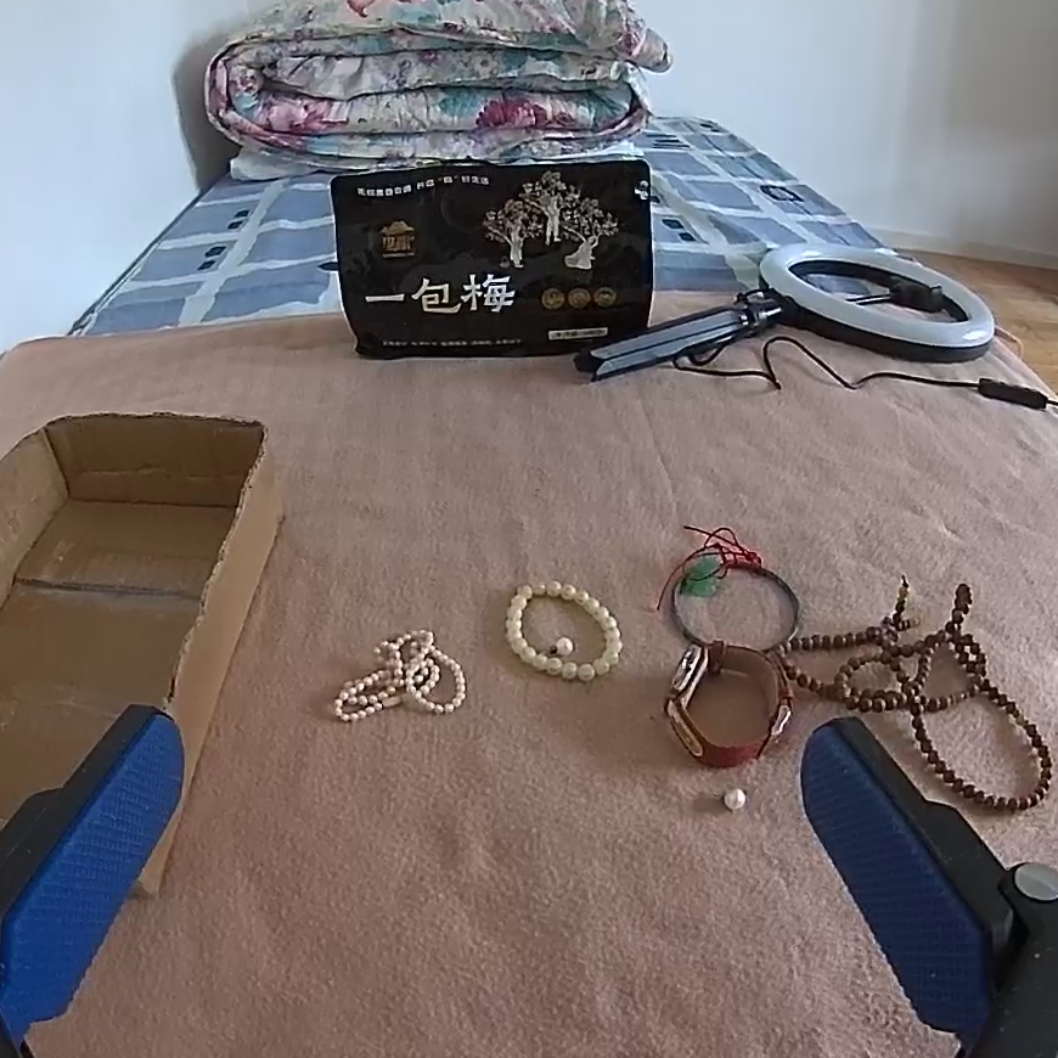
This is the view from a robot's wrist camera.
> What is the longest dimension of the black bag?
about 23.6 cm
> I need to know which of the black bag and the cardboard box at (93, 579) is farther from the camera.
the black bag
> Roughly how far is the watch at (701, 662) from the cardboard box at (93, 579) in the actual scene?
about 33.1 cm
